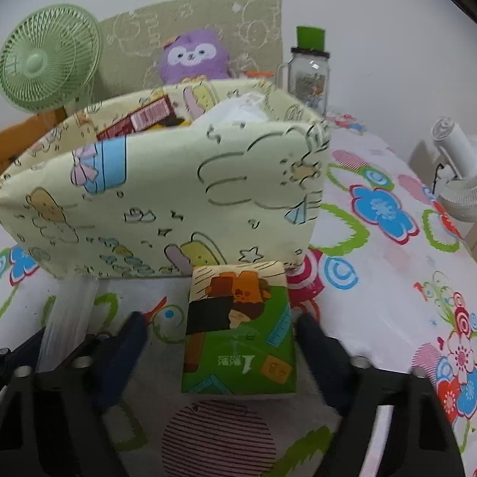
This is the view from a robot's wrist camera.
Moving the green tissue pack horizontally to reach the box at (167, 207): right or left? Left
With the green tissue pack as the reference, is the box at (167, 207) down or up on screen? Up
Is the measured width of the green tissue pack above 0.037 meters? Yes
